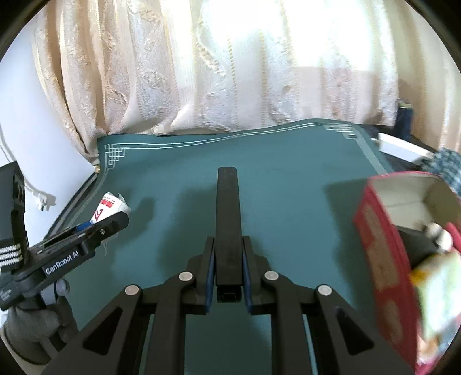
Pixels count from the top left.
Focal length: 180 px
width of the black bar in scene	1.6 centimetres
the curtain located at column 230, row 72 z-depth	30.8 centimetres
